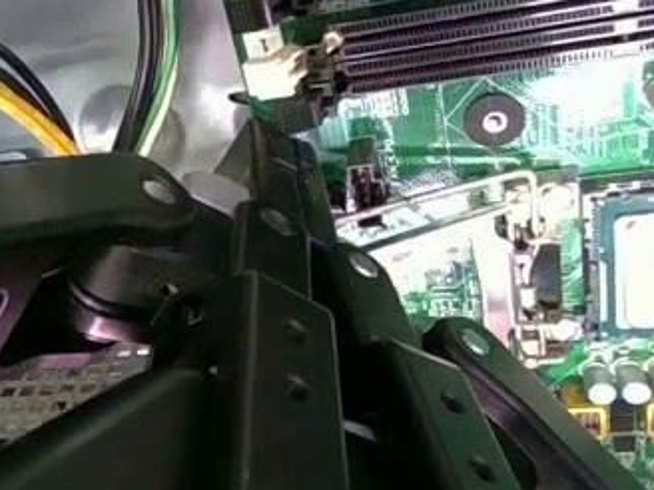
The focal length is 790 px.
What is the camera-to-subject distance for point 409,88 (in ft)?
0.538

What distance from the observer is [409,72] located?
0.515 ft

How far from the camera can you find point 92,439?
0.070 meters

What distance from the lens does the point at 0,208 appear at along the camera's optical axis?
0.287ft

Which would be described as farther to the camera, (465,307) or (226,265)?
(465,307)

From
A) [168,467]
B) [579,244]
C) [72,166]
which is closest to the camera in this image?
[168,467]

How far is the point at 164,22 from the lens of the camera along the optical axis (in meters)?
0.154

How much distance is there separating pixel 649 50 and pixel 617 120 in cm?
1.5

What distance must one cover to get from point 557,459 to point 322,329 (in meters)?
0.036

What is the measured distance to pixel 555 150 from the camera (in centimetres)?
17.0

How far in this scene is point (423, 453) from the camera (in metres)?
0.089

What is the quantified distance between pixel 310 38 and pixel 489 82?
0.123 ft

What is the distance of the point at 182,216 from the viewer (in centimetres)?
10.9

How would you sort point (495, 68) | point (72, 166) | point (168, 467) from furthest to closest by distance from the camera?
point (495, 68) > point (72, 166) > point (168, 467)

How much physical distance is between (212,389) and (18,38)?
12.4 centimetres

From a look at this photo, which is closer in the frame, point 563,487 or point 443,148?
point 563,487

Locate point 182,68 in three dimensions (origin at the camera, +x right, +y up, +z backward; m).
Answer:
(-0.032, 0.040, -0.174)

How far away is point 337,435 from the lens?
0.081 meters

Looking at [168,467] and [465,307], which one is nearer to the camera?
[168,467]

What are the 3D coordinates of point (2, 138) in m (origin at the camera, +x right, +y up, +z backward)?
(-0.082, 0.027, -0.191)

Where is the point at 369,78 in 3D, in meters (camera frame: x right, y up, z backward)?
(0.008, 0.033, -0.158)

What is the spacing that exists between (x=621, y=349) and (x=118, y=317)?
0.442 feet

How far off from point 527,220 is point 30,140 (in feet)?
0.393
